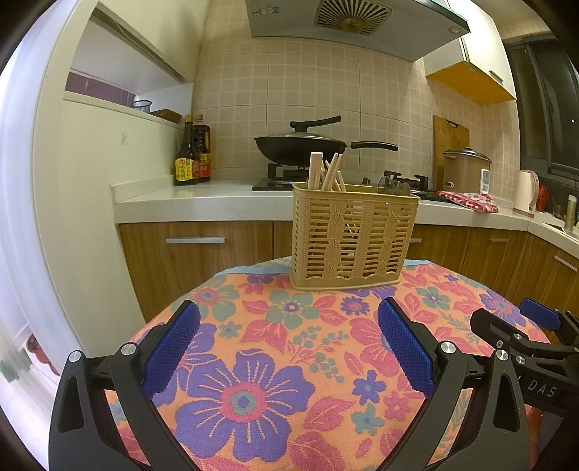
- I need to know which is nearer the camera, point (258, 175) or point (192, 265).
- Point (192, 265).
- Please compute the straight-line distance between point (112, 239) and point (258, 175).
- 71.2cm.
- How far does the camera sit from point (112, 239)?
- 41.7cm.
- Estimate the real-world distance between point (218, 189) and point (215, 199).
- 15.3cm.
